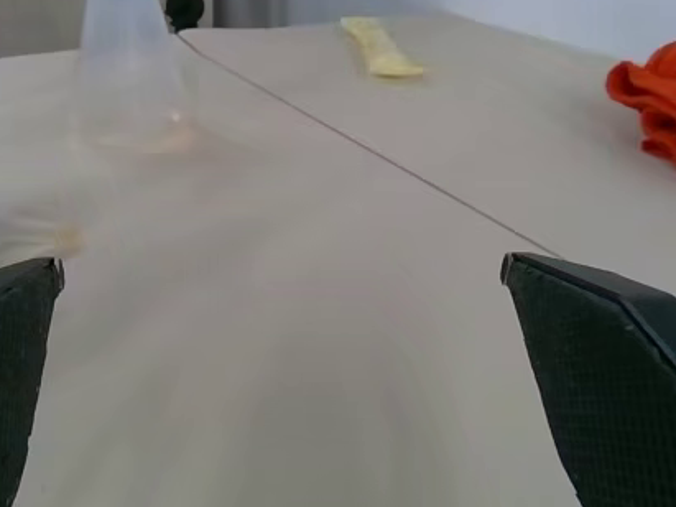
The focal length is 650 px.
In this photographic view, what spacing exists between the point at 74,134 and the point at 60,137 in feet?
0.035

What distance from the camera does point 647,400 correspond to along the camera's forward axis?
73 millimetres

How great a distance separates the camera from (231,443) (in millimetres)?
218

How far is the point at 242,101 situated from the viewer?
53.6cm

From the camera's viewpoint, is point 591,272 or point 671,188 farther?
point 671,188

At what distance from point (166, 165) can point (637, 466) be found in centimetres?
37.4

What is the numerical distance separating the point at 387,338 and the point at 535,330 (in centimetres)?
17.6

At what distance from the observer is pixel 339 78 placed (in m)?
0.617

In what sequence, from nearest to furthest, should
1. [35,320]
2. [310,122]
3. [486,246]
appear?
1. [35,320]
2. [486,246]
3. [310,122]

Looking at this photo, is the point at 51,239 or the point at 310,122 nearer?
the point at 51,239

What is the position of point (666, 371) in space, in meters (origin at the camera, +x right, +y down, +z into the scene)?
(0.033, 0.012, 0.071)

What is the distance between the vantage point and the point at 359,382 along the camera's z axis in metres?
0.249

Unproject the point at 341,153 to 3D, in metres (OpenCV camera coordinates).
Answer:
(0.002, -0.069, 0.451)

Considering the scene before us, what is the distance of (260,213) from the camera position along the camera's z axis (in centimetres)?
36.3

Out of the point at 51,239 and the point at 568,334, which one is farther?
the point at 51,239

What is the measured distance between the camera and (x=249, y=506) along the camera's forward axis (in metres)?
0.197

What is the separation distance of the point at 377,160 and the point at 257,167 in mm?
82

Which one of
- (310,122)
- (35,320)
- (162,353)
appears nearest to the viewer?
(35,320)

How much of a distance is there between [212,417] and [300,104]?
0.361 metres

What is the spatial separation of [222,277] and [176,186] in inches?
4.17

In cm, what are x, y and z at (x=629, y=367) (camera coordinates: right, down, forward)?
(3.2, 1.3, 7.6)

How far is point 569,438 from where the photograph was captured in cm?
8.9

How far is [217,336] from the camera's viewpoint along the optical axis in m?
0.264
